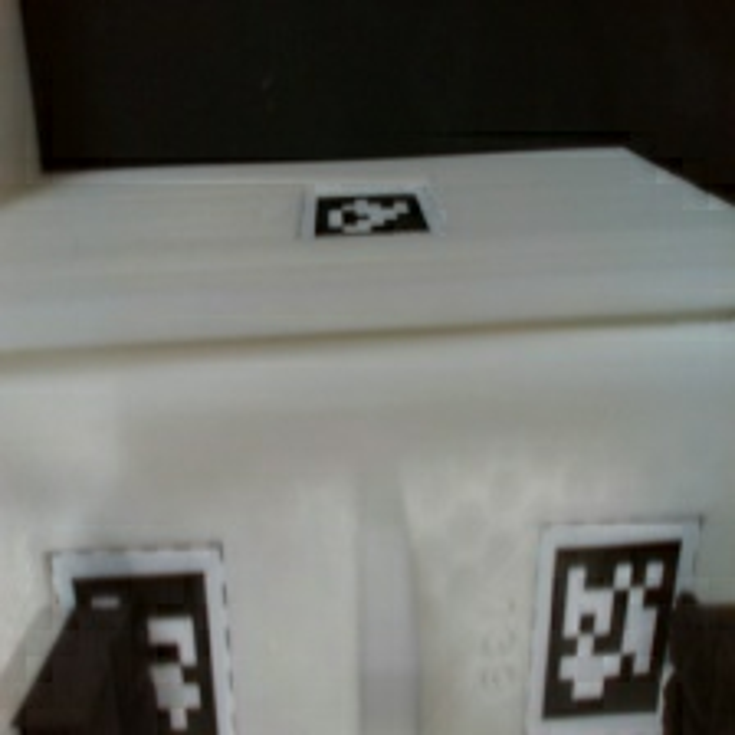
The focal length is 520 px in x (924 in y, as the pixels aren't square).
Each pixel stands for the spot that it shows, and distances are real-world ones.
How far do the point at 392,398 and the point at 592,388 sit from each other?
29 millimetres

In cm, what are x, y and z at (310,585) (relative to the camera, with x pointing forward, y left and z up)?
(8.0, 1.0, -1.9)

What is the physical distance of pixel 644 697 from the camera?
0.290 feet

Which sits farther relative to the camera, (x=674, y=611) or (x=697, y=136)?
(x=697, y=136)

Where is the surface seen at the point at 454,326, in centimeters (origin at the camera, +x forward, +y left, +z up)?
(7.4, -1.2, 0.3)

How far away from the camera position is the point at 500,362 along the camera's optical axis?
0.242 feet

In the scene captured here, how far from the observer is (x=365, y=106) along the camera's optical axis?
120 mm

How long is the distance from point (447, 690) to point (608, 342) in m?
0.040

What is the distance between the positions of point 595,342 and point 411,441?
0.027 metres

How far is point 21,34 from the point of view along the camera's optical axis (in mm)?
110

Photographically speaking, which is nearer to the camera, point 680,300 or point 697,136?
point 680,300

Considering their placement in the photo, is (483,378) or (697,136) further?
(697,136)

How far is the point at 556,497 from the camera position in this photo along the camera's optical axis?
0.258 feet

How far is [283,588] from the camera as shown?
7.9cm

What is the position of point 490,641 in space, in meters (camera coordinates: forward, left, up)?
(0.083, -0.019, -0.025)

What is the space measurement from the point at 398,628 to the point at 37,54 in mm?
103

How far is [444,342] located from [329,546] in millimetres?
25

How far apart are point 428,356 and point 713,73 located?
98mm

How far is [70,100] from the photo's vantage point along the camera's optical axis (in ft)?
0.377

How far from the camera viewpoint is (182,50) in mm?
115

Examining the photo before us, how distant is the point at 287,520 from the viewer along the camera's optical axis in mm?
78
